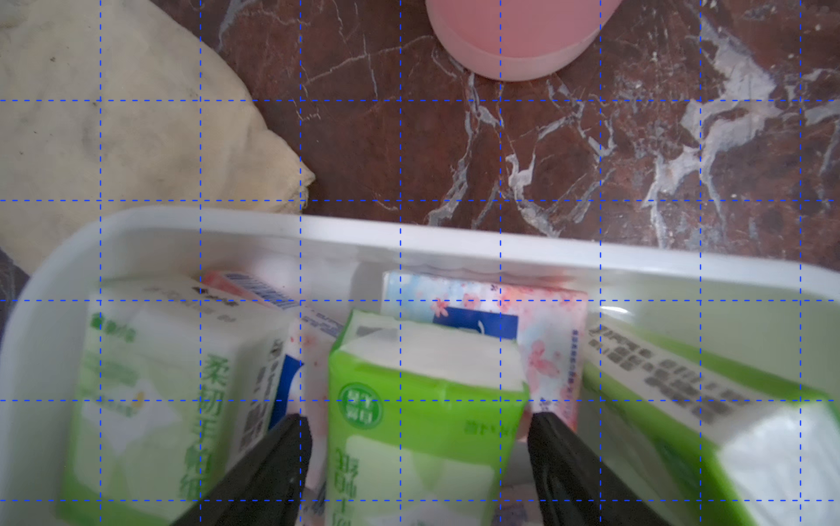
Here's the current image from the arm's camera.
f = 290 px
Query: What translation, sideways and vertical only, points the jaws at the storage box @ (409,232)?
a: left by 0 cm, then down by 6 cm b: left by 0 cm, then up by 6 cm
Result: b
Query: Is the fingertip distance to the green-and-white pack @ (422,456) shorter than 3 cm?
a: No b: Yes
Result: b
